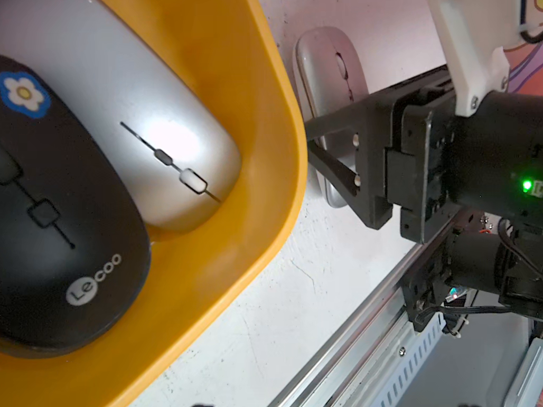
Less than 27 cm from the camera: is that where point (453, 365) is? No
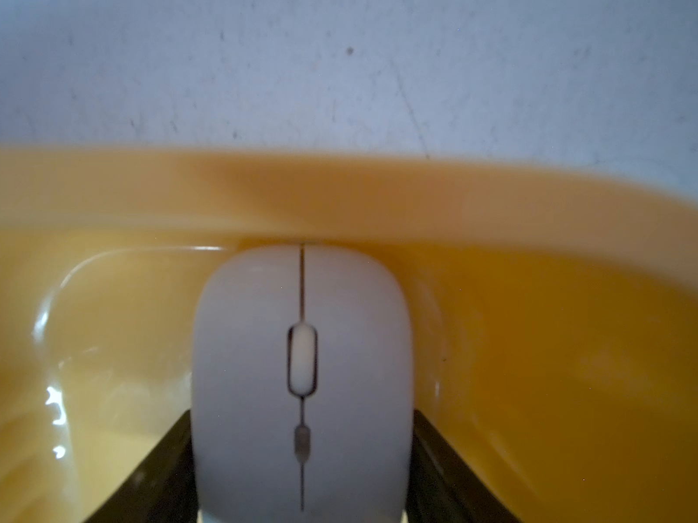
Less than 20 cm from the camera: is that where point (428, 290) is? Yes
